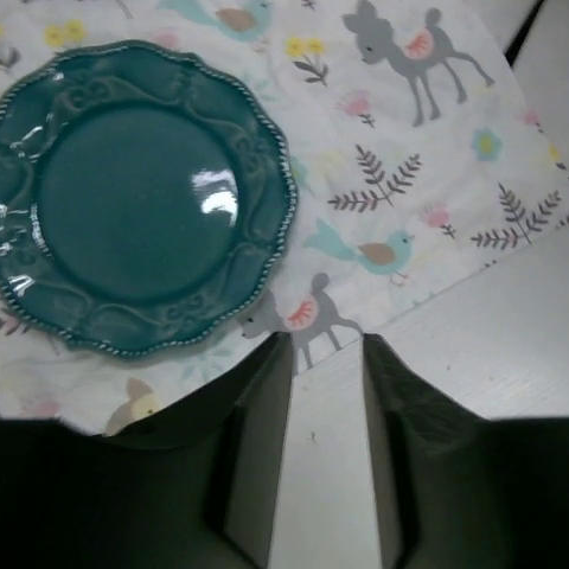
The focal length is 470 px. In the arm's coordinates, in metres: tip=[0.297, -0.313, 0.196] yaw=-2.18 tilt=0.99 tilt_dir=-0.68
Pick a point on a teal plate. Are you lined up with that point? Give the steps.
Teal plate: pixel (129, 196)
Spot straight below the gripper: (304, 339)
Offset right in the image ~ -0.118 m
Offset up in the image ~ 0.096 m
Image right, in the arm's axes = (cos(yaw), sin(yaw)) = (cos(-2.18), sin(-2.18)) = (-0.572, -0.820)
Image up, in the arm's axes = (-sin(yaw), cos(yaw)) = (0.820, -0.572)
Move = offset right * image right + offset up * image up = -0.118 * (-0.572, -0.820) + 0.096 * (0.820, -0.572) = (0.146, 0.042) m
Goal = tip + move = (0.297, -0.313) + (0.146, 0.042) = (0.443, -0.271) m
Distance to move = sqrt(0.146**2 + 0.042**2) = 0.152 m
Lined up (within 0.02 m)? 0.152 >= 0.02, so no
